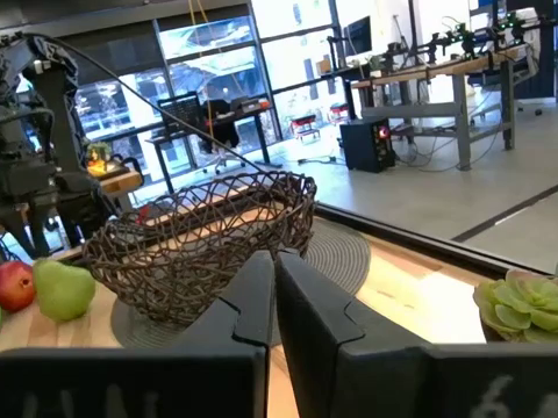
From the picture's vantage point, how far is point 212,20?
4387 mm

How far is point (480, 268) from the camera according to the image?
0.434 m

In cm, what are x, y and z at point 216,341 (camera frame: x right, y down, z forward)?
(-1.0, 2.1, 5.9)

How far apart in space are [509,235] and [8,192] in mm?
2539

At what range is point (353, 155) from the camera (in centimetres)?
417.3

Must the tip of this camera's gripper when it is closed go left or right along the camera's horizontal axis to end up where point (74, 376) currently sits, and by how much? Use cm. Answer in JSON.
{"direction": "left", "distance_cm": 1.9}

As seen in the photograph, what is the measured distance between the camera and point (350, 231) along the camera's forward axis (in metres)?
0.604

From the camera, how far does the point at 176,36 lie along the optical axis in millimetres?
4259

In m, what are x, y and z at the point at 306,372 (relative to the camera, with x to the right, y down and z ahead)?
(0.005, 0.033, 0.076)

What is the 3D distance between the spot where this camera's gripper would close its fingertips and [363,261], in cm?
41.5

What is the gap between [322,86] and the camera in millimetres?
4901

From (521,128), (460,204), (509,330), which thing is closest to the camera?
(509,330)

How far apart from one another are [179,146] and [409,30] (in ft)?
9.461

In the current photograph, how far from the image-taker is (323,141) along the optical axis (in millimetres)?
4980

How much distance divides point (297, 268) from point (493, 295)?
0.233 metres

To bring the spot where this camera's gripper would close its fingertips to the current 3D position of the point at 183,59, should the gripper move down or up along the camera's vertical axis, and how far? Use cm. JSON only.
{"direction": "up", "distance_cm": 176.4}

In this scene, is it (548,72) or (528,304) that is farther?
(548,72)

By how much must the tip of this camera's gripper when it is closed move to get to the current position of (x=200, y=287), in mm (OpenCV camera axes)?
(-86, 66, 294)

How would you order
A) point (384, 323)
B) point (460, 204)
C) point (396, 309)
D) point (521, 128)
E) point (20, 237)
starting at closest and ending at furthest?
point (384, 323) → point (396, 309) → point (20, 237) → point (460, 204) → point (521, 128)

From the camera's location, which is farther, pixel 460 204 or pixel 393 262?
pixel 460 204

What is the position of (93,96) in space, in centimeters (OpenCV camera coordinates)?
(-201.9, -122.2, 394.3)

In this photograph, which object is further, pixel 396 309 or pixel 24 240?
pixel 24 240

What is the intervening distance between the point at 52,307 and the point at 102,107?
4033mm

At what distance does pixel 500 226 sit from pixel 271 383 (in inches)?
98.89

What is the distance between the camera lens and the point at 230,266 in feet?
1.300

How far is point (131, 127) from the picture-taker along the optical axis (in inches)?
161.81

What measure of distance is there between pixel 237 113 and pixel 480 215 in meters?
2.821
